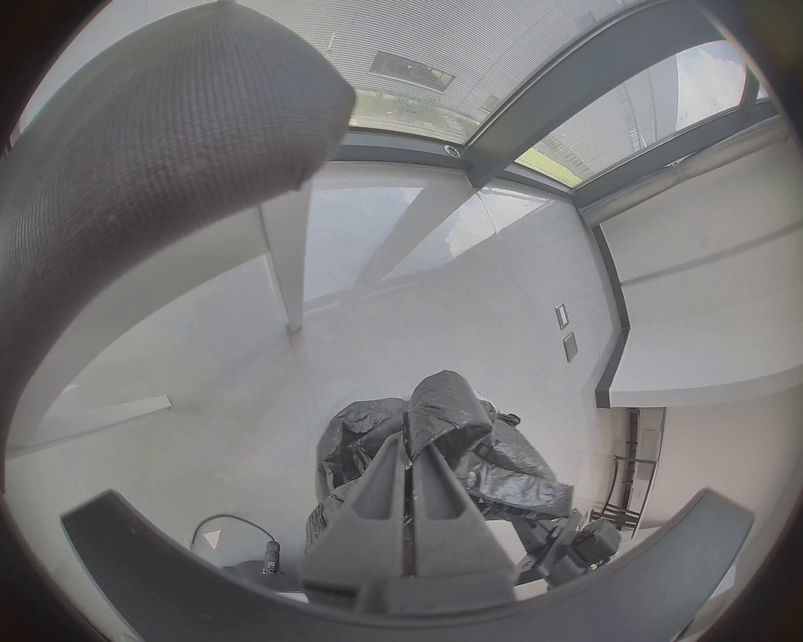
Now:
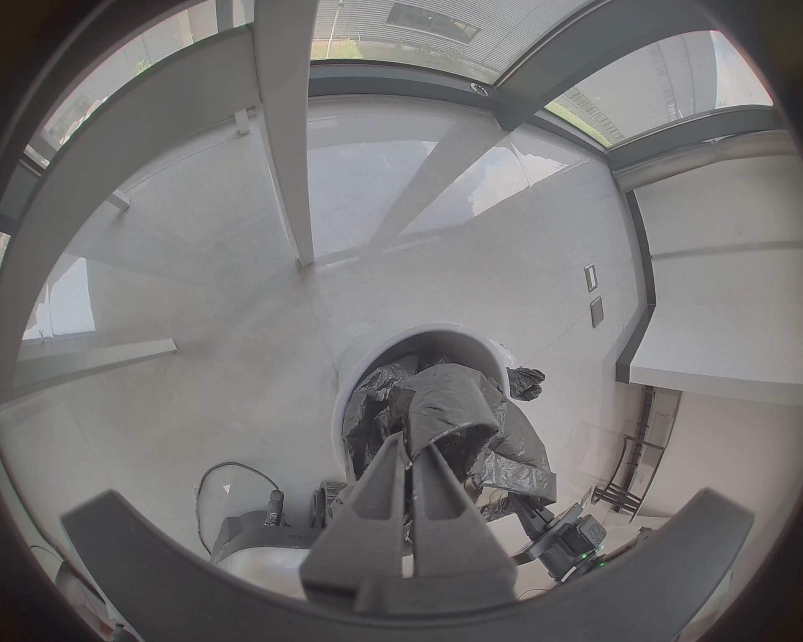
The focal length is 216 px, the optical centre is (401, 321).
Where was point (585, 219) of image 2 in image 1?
[553, 259]
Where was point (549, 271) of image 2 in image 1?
[520, 315]
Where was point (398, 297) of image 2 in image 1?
[380, 355]
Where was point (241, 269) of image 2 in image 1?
[232, 331]
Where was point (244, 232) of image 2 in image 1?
[235, 294]
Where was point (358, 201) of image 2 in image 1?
[341, 265]
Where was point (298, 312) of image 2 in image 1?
[287, 372]
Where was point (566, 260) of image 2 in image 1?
[537, 301]
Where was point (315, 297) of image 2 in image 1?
[302, 358]
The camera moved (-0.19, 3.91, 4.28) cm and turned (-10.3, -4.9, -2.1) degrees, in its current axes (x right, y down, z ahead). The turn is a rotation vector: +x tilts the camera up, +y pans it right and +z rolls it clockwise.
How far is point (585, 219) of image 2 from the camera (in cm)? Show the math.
Match in image 1: (553, 259)
Lens distortion: too large to triangulate
Depth by eye ≈ 83.3 cm
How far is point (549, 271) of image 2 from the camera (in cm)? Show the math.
Match in image 1: (520, 315)
Lens distortion: too large to triangulate
Depth by eye ≈ 68.2 cm
